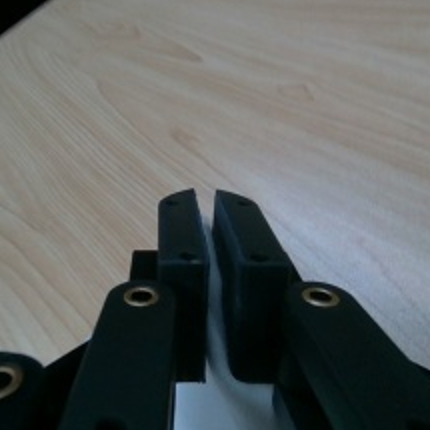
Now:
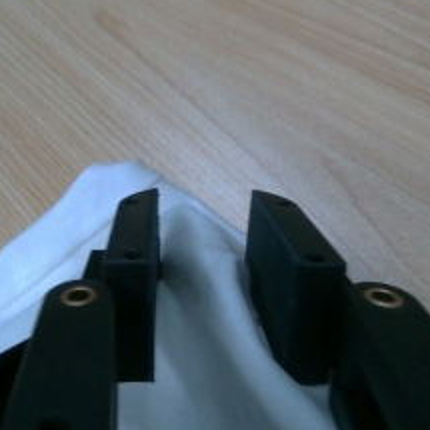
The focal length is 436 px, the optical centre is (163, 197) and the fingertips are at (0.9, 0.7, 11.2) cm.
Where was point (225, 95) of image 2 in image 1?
[276, 191]
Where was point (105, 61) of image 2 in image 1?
[181, 170]
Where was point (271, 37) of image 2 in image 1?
[311, 139]
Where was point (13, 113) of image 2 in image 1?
[115, 215]
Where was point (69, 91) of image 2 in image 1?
[156, 195]
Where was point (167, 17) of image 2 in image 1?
[227, 130]
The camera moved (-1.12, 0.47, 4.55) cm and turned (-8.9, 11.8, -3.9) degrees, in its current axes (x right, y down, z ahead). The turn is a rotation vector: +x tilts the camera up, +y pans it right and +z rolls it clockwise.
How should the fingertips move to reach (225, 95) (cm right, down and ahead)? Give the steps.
In image 1: (276, 191)
Lens distortion: small
Corrected for the turn = (276, 191) rotated by (8.9, -11.8, 3.9) degrees = (187, 128)
Shift in x = 187 - 225 = -38 px
Pixels from centre = 187 - 163 = 24 px
Depth = (focal length * move right - pixels from centre * move ahead) / shift = (436 * (-1.12) - 24 * 4.55) / (-38) = (-488.32 - 109.2) / (-38) = -597.52 / (-38) = 15.7 cm
Right of the camera = (x - centre x) * depth / focal length = (225 - 163) * 15.7 / 436 = 2.2 cm
Down from the camera = (y - centre y) * depth / focal length = (95 - 197) * 15.7 / 436 = -3.7 cm
Offset = (right, down, depth) - fingertips = (2.2, -3.7, 15.7) - (0.9, 0.7, 11.2) = (1.3, -4.4, 4.5) cm
If I closed now, would that point be between the fingertips? no
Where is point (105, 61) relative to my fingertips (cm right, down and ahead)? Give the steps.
In image 1: (181, 170)
Lens distortion: small
Corrected for the turn = (181, 170) rotated by (8.9, -11.8, 3.9) degrees = (94, 98)
Shift in y = 98 - 61 = 37 px
Pixels from centre = 98 - 197 = -99 px
Depth = (focal length * move down - pixels from centre * move ahead) / shift = (436 * 0.47 - (-99) * 4.55) / 37 = (204.92 - (-450.45)) / 37 = 655.37 / 37 = 17.7 cm
Right of the camera = (x - centre x) * depth / focal length = (105 - 163) * 17.7 / 436 = -2.4 cm
Down from the camera = (y - centre y) * depth / focal length = (61 - 197) * 17.7 / 436 = -5.5 cm
Offset = (right, down, depth) - fingertips = (-2.4, -5.5, 17.7) - (0.9, 0.7, 11.2) = (-3.3, -6.2, 6.5) cm
If I closed now, would that point be between the fingertips? no
